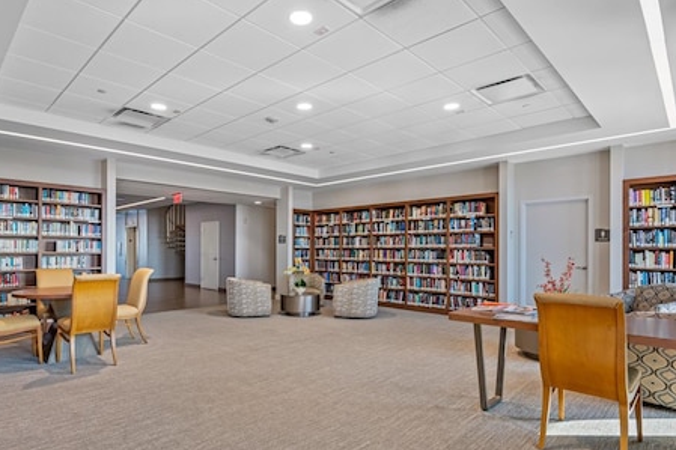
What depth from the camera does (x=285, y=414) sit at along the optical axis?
3.14 m

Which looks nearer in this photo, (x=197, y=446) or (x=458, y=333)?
(x=197, y=446)

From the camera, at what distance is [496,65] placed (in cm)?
404

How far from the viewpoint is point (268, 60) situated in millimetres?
3823

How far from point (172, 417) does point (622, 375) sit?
9.21ft

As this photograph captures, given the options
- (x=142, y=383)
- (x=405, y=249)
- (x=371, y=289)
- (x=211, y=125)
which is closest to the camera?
(x=142, y=383)

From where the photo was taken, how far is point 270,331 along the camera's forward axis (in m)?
6.16

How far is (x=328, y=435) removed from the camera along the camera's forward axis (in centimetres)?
282

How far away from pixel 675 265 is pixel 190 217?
11.6 meters

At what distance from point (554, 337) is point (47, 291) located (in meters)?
4.95

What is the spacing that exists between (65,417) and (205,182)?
6.02 meters

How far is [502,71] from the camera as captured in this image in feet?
13.7

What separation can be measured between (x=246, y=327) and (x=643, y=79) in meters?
5.41

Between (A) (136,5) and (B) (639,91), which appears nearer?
(A) (136,5)

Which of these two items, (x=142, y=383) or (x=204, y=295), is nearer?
(x=142, y=383)

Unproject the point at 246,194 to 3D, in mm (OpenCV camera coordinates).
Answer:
(-1991, -633, 9452)

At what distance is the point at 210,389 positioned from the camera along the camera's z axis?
365 cm

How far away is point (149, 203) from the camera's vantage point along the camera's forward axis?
40.5 ft

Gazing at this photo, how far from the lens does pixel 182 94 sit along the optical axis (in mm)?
4544

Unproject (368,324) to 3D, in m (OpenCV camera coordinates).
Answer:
(0.45, 1.56, 6.93)

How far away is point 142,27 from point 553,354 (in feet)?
11.6

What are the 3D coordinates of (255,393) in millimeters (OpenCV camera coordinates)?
(-689, 1392, 3569)

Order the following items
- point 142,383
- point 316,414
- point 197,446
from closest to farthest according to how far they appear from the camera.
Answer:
point 197,446
point 316,414
point 142,383
